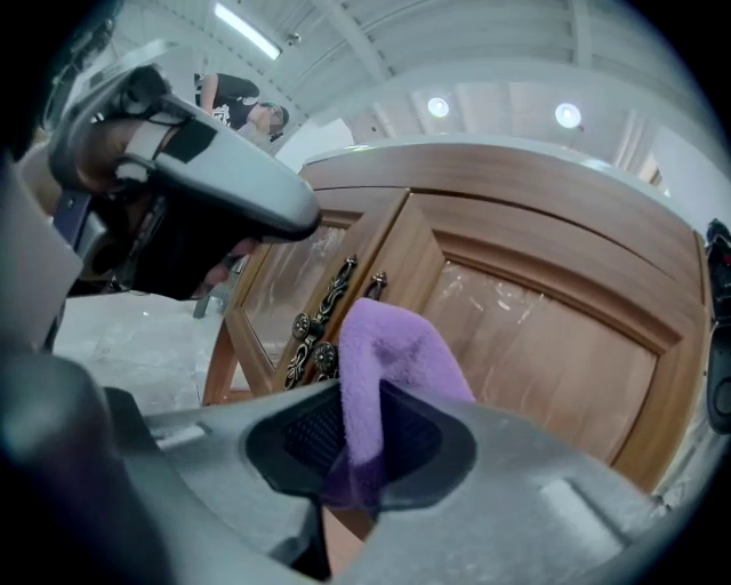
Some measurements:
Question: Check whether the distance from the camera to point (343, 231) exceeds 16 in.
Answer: no

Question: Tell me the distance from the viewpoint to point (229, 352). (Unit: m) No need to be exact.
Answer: I'd say 0.33 m.

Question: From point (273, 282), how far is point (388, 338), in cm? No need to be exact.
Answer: 21 cm or so.

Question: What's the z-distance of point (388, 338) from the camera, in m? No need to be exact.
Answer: The depth is 0.09 m.

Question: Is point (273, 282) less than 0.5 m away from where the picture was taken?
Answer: yes

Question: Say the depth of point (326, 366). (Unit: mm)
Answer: It's roughly 111 mm from the lens.

